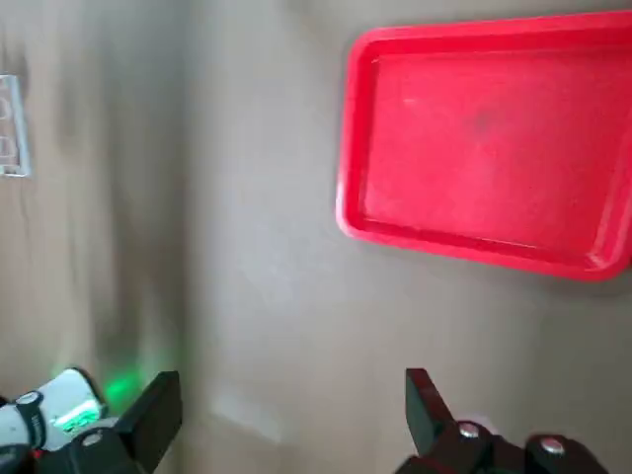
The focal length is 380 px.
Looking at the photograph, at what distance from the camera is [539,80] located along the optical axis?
0.419m

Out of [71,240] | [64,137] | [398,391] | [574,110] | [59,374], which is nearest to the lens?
[574,110]

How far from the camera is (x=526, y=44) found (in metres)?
0.412

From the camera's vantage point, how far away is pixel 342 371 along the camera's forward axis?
611 millimetres

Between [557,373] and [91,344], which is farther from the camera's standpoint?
[91,344]

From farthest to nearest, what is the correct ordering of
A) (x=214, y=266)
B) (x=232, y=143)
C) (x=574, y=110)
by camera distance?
1. (x=214, y=266)
2. (x=232, y=143)
3. (x=574, y=110)

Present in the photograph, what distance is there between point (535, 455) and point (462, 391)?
1.606 feet

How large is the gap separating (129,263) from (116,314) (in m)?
0.145

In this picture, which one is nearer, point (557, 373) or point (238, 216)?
point (557, 373)

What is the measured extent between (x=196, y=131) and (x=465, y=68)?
1.433ft

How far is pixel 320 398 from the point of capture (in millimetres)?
640

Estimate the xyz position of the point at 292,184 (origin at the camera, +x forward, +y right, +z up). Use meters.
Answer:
(0.589, -0.038, 0.084)

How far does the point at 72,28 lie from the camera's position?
0.753 m

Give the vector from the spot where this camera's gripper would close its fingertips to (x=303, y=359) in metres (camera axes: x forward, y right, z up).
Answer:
(0.485, -0.014, -0.149)

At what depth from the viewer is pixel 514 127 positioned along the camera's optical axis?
1.438ft

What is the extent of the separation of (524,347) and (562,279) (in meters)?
0.098

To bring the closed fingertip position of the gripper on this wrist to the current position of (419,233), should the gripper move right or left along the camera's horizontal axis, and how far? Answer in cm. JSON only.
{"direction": "right", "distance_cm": 14.2}

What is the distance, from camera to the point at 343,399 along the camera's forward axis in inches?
24.39

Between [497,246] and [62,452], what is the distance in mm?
463

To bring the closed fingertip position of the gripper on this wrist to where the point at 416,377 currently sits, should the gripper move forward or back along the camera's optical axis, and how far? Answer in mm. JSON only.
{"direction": "back", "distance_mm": 28}

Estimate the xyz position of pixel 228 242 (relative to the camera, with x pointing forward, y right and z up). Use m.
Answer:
(0.669, -0.155, -0.007)

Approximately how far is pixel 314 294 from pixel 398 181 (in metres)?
0.223

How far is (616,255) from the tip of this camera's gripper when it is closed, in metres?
0.398

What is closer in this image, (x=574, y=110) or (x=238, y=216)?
(x=574, y=110)

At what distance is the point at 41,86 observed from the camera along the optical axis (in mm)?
834

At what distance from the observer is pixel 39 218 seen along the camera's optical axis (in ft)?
3.065

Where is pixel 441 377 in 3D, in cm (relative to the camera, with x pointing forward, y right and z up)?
(53.6, 17.5, -19.6)
